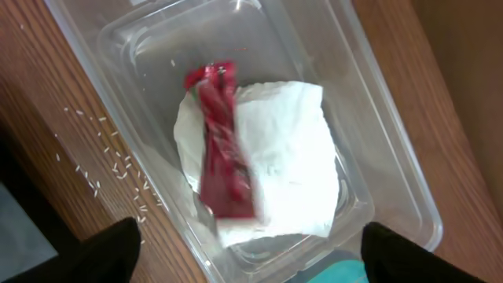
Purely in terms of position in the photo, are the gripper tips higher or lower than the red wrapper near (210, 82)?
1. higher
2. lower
2.

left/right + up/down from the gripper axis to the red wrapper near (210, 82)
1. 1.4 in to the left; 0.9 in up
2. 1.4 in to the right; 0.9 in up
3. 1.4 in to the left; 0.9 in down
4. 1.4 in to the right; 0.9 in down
1.

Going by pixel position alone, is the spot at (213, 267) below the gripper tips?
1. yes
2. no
1.

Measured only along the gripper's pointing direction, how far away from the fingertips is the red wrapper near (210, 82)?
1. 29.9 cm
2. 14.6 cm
2.

